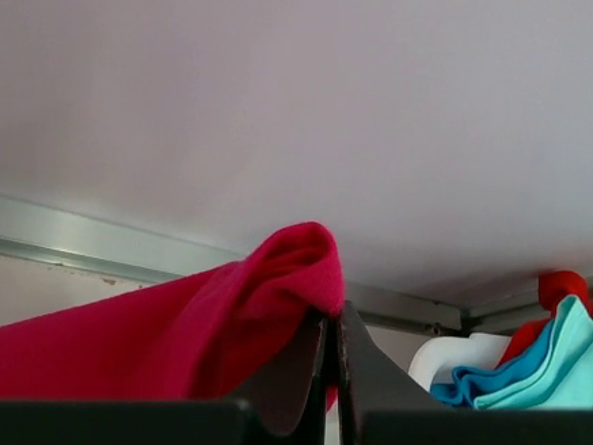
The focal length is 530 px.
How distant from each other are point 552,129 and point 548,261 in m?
0.186

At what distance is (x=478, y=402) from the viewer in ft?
0.850

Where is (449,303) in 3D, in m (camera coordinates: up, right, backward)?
(-0.074, 0.141, -0.476)

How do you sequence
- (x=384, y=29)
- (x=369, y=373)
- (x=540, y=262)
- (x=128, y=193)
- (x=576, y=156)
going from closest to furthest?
(x=369, y=373), (x=384, y=29), (x=576, y=156), (x=128, y=193), (x=540, y=262)

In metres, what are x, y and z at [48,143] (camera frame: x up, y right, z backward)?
(0.031, -0.099, -0.222)

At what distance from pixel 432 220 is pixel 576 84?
12.3 centimetres

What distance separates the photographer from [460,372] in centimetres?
25.7

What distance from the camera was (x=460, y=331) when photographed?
485mm

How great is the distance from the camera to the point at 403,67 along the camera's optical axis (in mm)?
181

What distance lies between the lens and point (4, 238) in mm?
250

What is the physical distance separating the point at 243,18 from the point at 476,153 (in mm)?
123

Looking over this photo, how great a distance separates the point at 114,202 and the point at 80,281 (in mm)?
41

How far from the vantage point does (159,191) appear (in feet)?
0.857

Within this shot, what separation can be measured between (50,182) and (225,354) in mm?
151

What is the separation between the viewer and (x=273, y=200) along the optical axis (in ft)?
0.888

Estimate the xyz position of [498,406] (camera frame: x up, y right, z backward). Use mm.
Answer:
(-95, 104, -261)

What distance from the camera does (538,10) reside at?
15.7 cm

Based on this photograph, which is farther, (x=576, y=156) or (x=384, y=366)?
(x=576, y=156)

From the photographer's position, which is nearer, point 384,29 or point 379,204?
point 384,29

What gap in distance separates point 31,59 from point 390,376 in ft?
0.504

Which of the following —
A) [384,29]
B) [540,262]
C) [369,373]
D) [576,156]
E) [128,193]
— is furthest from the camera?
[540,262]

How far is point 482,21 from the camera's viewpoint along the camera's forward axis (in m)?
0.162

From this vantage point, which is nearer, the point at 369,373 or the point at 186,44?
the point at 369,373
